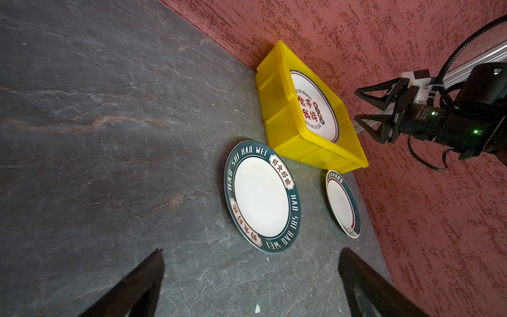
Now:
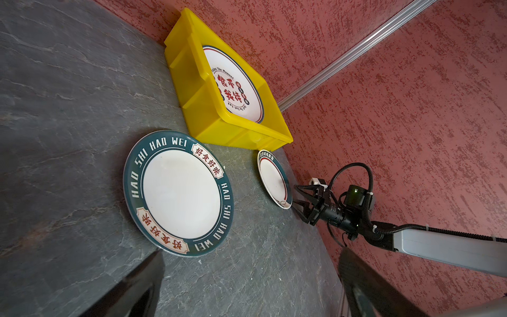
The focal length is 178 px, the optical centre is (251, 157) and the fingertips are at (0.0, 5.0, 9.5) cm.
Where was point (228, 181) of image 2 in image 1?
[297, 194]
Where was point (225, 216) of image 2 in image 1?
[292, 225]
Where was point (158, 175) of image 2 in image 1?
[244, 176]
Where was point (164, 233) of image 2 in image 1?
[245, 224]
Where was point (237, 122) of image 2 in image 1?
[314, 140]
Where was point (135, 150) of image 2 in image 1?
[232, 153]
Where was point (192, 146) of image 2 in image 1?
[270, 156]
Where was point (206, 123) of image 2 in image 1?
[285, 138]
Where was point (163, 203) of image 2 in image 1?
[246, 200]
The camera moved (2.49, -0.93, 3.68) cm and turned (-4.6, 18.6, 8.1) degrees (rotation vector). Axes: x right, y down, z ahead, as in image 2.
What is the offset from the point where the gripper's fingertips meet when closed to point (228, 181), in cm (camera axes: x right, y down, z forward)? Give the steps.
In image 1: (297, 194)
Lens distortion: small
Corrected for the turn = (297, 194) rotated by (4.6, -18.6, -8.1) degrees = (242, 176)
Shift in x = 242 - 228 = 14 px
Pixels from centre = 242 - 251 = -9 px
Depth = (focal length · move right - pixels from centre · move ahead) / shift = (178 · 2.49 - (-9) · 3.68) / 14 = (443.22 - (-33.12)) / 14 = 476.34 / 14 = 34.0 cm
Right of the camera ≈ -4.4 cm
Down from the camera ≈ 4.3 cm
From the fingertips = (right, down, depth) - fingertips = (-4.4, 4.3, 34.0) - (0.0, 5.0, 9.5) = (-4.4, -0.7, 24.5) cm
Between the fingers? no
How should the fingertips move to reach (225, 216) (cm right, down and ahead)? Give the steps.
In image 1: (292, 225)
Lens distortion: small
Corrected for the turn = (292, 225) rotated by (4.6, -18.6, -8.1) degrees = (241, 205)
Shift in x = 241 - 225 = 16 px
Pixels from centre = 241 - 251 = -10 px
Depth = (focal length · move right - pixels from centre · move ahead) / shift = (178 · 2.49 - (-10) · 3.68) / 16 = (443.22 - (-36.8)) / 16 = 480.02 / 16 = 30.0 cm
Right of the camera ≈ -4.4 cm
Down from the camera ≈ 9.4 cm
From the fingertips = (right, down, depth) - fingertips = (-4.4, 9.4, 30.0) - (0.0, 5.0, 9.5) = (-4.4, 4.4, 20.5) cm
Between the fingers? no
